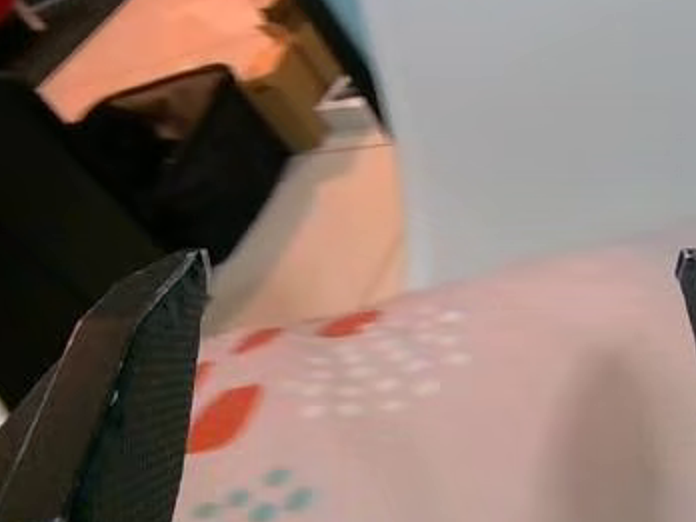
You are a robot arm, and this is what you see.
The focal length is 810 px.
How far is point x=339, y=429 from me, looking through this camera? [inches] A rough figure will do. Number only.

9

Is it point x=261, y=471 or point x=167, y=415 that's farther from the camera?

point x=261, y=471

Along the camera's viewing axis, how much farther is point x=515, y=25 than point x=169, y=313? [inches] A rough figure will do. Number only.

10

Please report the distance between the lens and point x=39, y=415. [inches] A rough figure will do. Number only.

3

